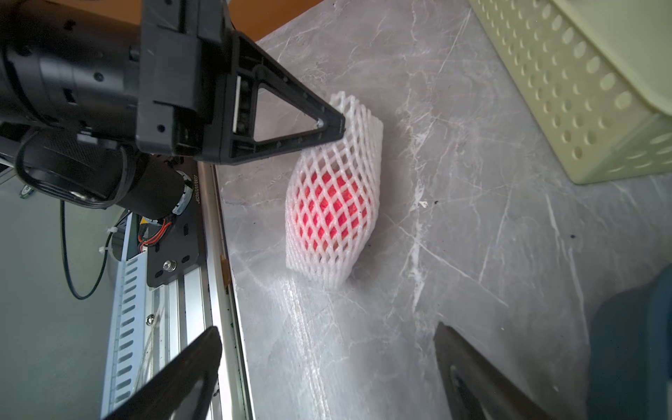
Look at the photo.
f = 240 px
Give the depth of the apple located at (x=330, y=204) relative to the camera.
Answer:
about 166 millimetres
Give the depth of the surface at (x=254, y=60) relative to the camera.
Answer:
about 137 millimetres
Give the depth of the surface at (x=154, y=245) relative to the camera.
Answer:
about 281 millimetres
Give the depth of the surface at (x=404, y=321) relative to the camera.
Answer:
about 182 millimetres
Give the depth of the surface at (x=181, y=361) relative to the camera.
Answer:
about 74 millimetres
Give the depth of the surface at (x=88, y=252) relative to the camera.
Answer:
about 319 millimetres
